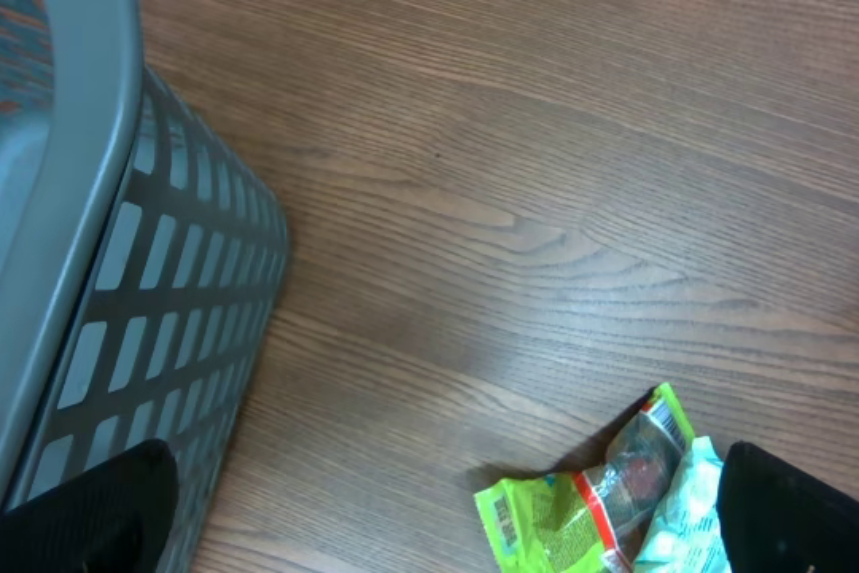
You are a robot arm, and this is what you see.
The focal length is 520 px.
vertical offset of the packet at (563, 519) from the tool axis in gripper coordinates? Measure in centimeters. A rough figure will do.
21 centimeters down
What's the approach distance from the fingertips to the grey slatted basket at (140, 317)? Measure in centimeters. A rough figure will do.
About 8 centimeters
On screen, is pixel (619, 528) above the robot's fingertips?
No
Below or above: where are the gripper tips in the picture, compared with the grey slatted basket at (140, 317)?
Below
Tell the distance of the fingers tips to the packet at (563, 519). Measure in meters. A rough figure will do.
About 0.28 meters
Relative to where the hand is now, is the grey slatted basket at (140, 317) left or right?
Left
